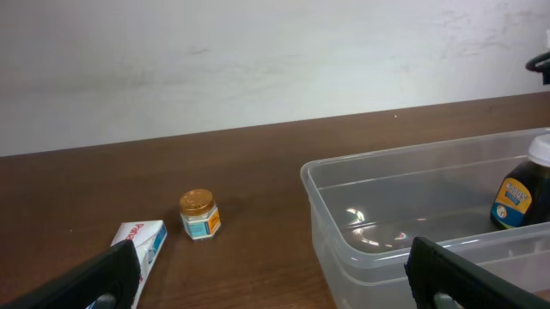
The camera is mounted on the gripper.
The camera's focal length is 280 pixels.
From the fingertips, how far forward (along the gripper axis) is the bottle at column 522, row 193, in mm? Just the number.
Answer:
168
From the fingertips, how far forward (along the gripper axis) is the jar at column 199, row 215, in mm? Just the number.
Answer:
185
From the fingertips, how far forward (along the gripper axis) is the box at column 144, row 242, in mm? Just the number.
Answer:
148
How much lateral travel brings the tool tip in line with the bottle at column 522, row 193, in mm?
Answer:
right by 255
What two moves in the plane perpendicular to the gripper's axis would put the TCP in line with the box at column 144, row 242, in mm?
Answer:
left by 136, then down by 136
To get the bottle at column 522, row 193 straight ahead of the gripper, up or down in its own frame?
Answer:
down
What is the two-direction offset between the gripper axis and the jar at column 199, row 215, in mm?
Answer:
left by 87, then down by 129
